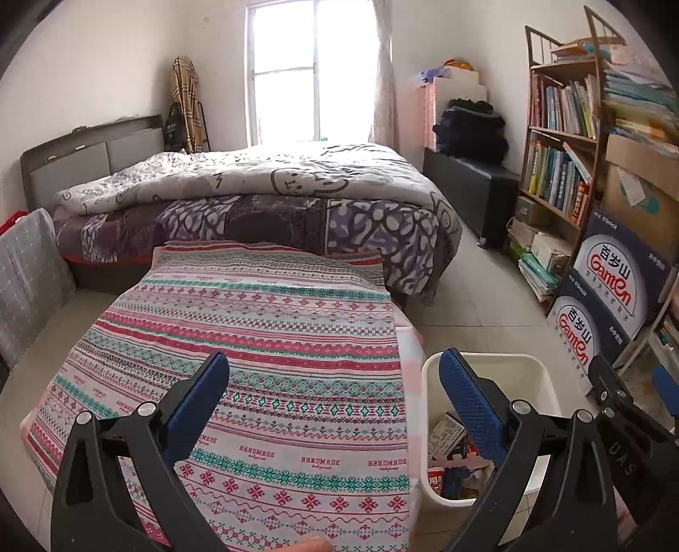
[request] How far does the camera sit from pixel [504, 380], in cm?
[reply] 34.7 cm
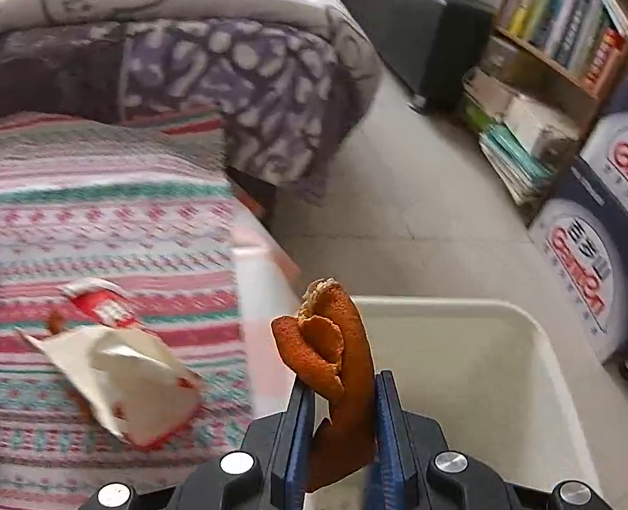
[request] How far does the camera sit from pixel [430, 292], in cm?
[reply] 70.1 cm
